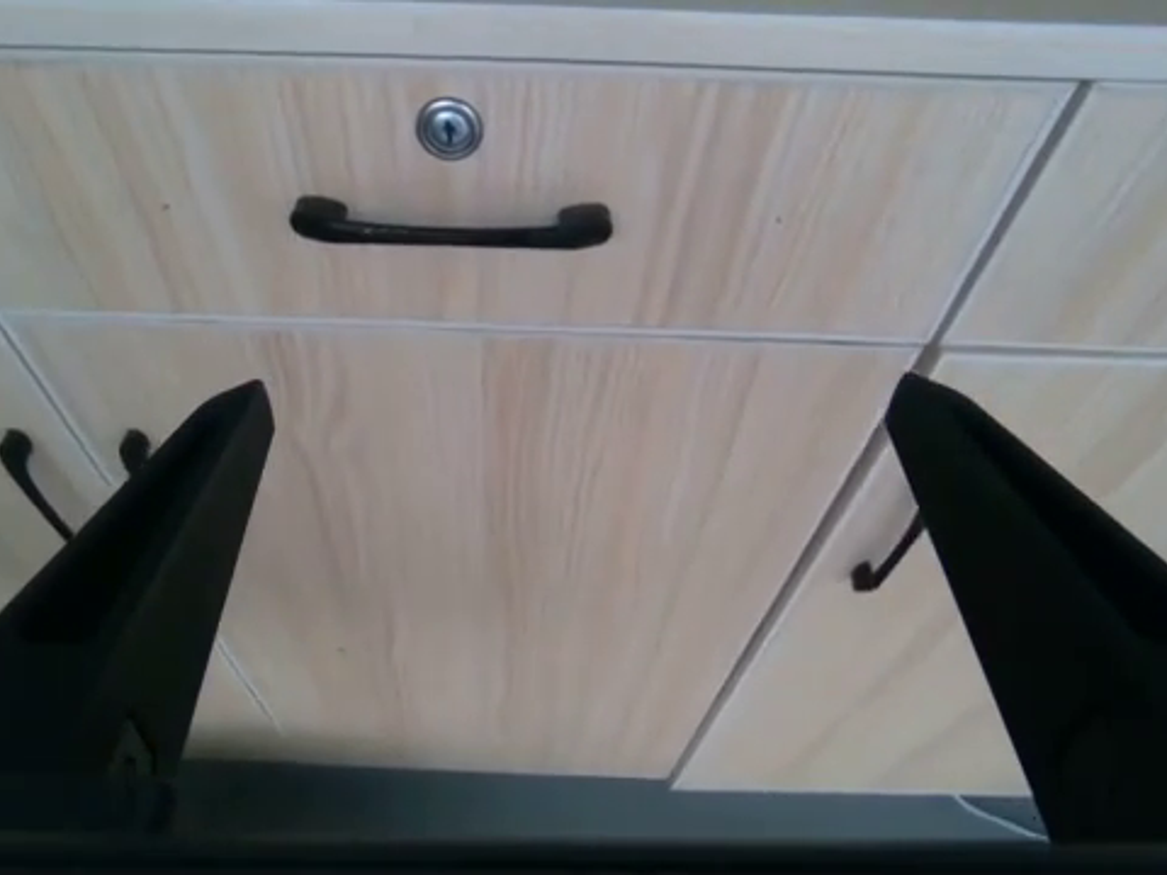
**Question:** How wide is the round lock at pixel (450, 127), so I know how far to open the claw?
Options: 0.009 meters | 0.020 meters
**Answer:** 0.020 meters

